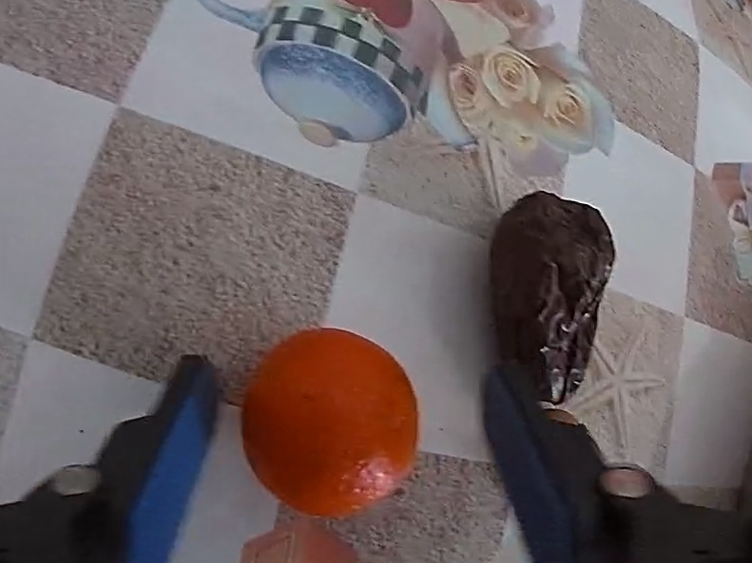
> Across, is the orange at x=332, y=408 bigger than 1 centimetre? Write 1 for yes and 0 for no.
1
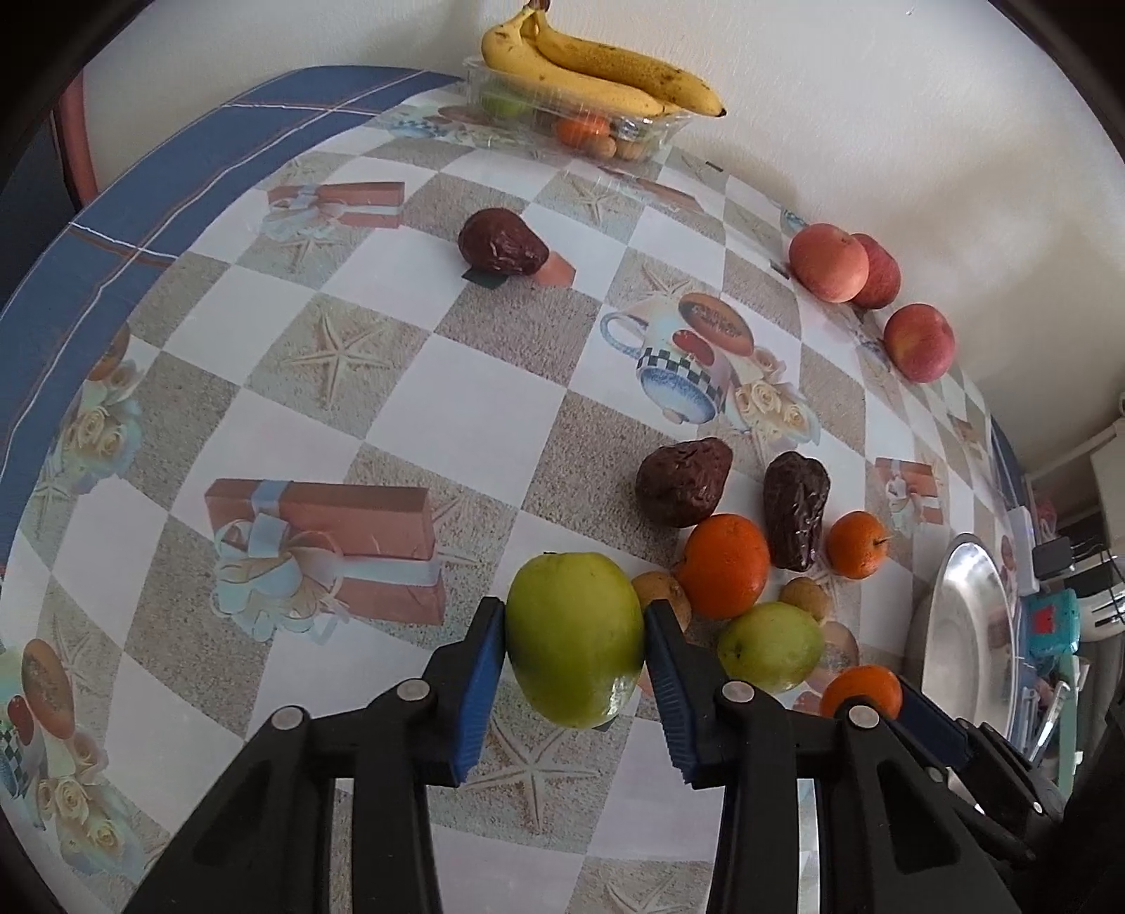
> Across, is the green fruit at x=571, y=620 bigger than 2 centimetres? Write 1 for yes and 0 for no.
1
